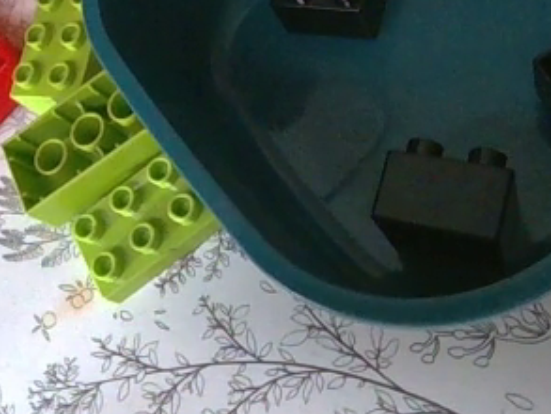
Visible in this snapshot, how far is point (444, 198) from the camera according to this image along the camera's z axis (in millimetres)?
185

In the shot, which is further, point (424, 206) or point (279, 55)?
point (279, 55)

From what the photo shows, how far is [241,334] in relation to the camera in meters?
0.23

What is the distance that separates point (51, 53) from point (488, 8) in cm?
15.2

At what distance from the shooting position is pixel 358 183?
227 millimetres

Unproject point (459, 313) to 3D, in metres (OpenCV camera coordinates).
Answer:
(0.035, 0.020, 0.145)

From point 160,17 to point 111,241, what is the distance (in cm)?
7.5

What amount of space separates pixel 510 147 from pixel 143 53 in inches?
4.29

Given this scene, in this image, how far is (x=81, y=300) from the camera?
25.1cm

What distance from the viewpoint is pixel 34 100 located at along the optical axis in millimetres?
263

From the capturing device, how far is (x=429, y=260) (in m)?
0.21

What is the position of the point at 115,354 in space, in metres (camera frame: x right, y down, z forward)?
(-0.053, 0.048, 0.241)

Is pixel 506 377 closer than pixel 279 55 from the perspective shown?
Yes

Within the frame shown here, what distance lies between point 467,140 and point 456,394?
72 millimetres

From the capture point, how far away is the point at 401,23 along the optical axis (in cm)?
23.6

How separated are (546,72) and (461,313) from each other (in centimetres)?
8.2

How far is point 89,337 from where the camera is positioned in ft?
0.81

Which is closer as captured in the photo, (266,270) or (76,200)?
(266,270)

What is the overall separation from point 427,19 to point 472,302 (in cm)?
11.8

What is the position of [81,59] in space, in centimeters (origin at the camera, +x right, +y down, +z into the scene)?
(-7.0, -5.3, 25.7)

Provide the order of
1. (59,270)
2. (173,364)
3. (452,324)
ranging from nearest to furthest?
(452,324) < (173,364) < (59,270)

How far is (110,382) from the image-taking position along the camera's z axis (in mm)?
239

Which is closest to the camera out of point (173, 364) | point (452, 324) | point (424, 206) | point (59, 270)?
point (452, 324)
